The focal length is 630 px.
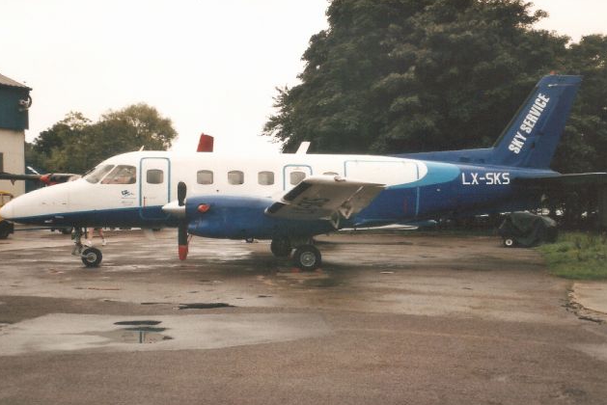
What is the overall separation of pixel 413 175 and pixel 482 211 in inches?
103

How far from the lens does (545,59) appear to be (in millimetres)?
32203

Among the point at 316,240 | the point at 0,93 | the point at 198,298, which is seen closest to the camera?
the point at 198,298

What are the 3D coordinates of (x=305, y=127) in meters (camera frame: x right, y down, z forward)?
(0.11, -4.14, 34.72)

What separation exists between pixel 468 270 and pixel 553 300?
4.94m

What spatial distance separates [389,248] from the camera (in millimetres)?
23673

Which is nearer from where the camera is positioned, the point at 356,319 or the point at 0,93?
the point at 356,319

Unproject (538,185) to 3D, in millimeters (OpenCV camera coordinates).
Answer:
(6888, -496, 18412)

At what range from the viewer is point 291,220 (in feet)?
50.7

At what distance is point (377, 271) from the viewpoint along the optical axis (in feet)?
50.8

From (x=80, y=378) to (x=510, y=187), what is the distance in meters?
15.2

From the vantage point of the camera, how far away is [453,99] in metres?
32.0

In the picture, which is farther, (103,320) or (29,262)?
(29,262)

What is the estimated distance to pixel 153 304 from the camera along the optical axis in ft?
33.6

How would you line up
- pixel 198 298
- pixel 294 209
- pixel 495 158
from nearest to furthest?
pixel 198 298
pixel 294 209
pixel 495 158

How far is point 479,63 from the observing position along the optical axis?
31559 millimetres

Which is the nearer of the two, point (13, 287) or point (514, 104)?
point (13, 287)

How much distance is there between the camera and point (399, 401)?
521 centimetres

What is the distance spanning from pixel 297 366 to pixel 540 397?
228 cm

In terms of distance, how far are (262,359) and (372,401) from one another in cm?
169

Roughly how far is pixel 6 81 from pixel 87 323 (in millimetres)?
42614

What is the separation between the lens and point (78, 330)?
7.98 m

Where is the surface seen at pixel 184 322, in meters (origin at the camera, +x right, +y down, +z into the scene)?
(-1.63, 1.65, 8.60)
